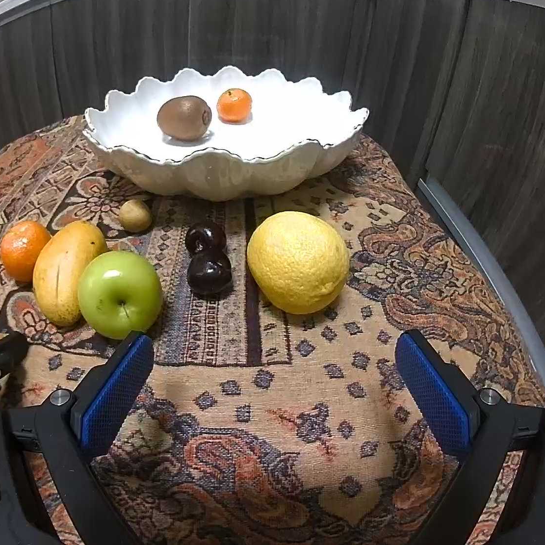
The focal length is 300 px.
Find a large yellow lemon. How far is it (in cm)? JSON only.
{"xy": [298, 258], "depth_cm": 14.7}
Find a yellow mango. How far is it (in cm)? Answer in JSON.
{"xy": [79, 242], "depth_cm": 16.2}
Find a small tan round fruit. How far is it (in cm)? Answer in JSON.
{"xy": [134, 214], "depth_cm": 20.8}
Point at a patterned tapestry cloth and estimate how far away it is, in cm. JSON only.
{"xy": [270, 426], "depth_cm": 12.6}
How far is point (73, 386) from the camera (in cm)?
12.5
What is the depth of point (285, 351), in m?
0.157
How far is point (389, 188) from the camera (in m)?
0.293
